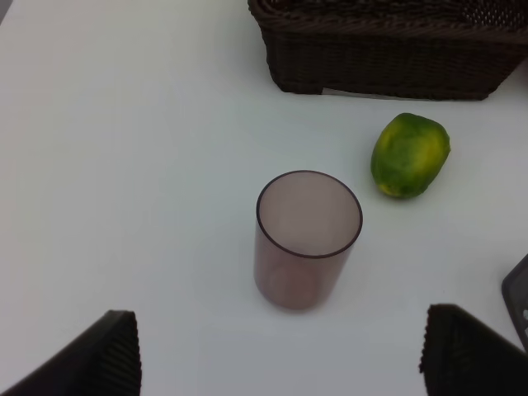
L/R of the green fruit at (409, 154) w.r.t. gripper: Right.
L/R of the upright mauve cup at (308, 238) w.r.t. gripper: Right.
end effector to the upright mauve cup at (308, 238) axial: 24.2cm.
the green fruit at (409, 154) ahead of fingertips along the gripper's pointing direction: 30.7cm.
